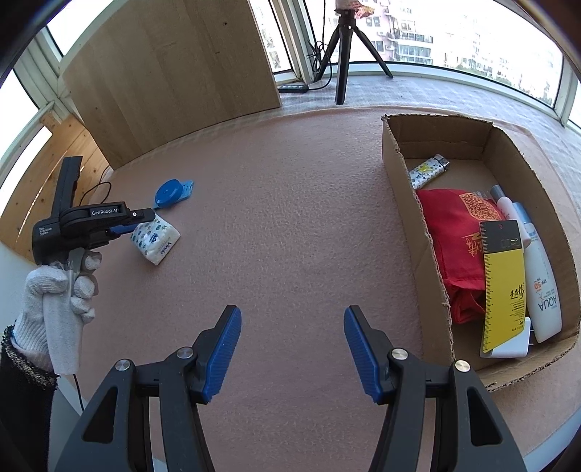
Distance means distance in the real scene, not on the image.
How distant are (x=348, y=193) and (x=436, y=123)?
140 mm

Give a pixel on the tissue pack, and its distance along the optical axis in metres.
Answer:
[156,238], 0.252 metres

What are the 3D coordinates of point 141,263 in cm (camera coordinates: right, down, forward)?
(-22.0, 1.5, 27.5)

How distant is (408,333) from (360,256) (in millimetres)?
83

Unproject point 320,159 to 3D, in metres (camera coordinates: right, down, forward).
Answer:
(0.037, -0.120, 0.268)

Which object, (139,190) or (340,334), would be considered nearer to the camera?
(340,334)

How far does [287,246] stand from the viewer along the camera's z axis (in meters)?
0.225

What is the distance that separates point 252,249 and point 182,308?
4.10 inches

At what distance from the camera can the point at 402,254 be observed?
190 millimetres

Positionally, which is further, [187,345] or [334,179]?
[334,179]

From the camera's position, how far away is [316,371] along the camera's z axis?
0.166 metres

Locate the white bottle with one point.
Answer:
[543, 290]

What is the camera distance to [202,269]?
0.786ft

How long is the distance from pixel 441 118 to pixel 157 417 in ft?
1.541

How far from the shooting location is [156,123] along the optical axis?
0.390m

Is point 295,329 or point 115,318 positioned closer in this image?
point 295,329

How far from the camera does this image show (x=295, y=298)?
199 mm

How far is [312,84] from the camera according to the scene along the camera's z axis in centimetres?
38.3

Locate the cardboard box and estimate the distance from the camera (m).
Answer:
(406, 203), 0.171 m

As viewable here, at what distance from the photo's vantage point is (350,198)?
231mm
